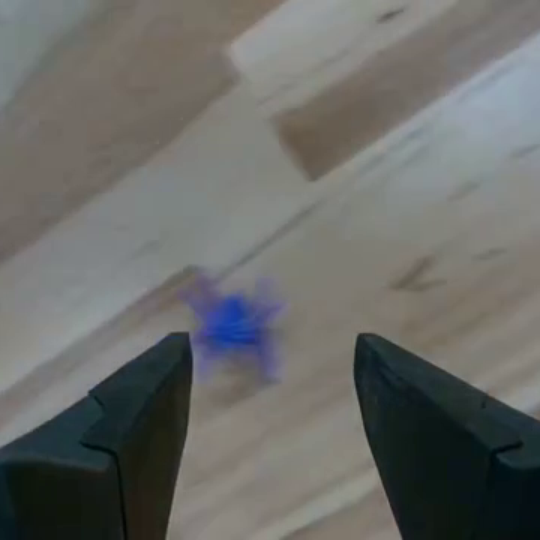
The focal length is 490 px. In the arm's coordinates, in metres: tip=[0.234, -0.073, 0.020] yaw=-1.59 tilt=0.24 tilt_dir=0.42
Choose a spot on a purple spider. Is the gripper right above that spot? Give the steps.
Purple spider: at (234, 324)
Spot straight below the gripper: (281, 323)
Error right in the image ~ -0.014 m
Error up in the image ~ 0.000 m
Image right, in the arm's axes = (cos(yaw), sin(yaw)) = (cos(-1.59), sin(-1.59)) = (-0.019, -1.000)
Image up, in the arm's axes = (-sin(yaw), cos(yaw)) = (1.000, -0.019)
Move = error right * image right + error up * image up = -0.014 * (-0.019, -1.000) + 0.000 * (1.000, -0.019) = (0.000, 0.014) m
Target = tip + move = (0.234, -0.073) + (0.000, 0.014) = (0.234, -0.059) m
Distance to move = sqrt(0.000**2 + 0.014**2) = 0.014 m
Lined up (within 0.02 m)? 0.014 < 0.02, so yes
